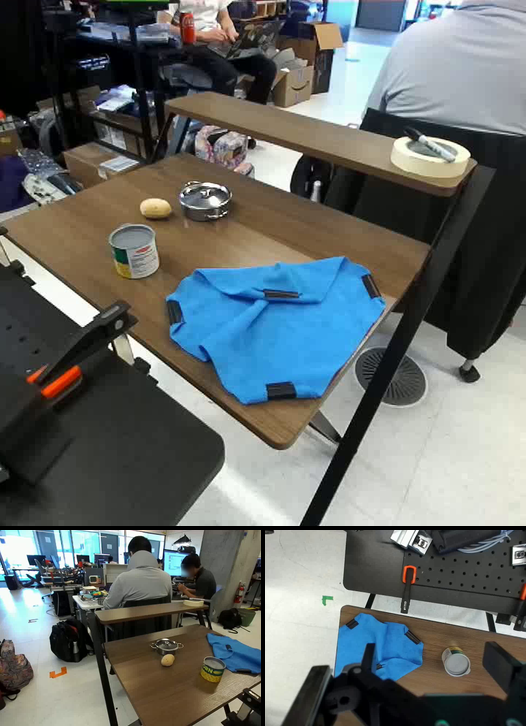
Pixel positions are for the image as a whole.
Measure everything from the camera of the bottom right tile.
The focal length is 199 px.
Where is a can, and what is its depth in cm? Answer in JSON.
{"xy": [456, 664], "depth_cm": 50.1}
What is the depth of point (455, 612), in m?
1.189
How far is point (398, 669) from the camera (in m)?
0.583
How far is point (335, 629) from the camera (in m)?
1.298
